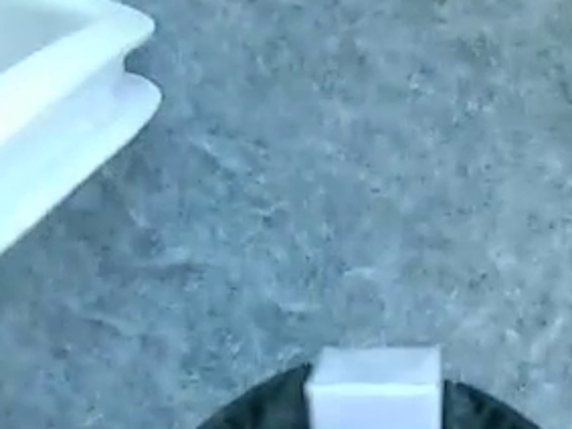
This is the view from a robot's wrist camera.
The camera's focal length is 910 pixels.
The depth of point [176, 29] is 216 millimetres.
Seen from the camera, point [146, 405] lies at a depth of 204 millimetres.
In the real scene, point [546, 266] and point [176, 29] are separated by 100 millimetres, point to point.
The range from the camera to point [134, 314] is 207 millimetres.
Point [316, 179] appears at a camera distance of 205 millimetres.
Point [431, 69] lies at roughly 205 millimetres from the camera.
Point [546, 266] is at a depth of 194 millimetres.
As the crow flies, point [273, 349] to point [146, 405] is 30 millimetres.
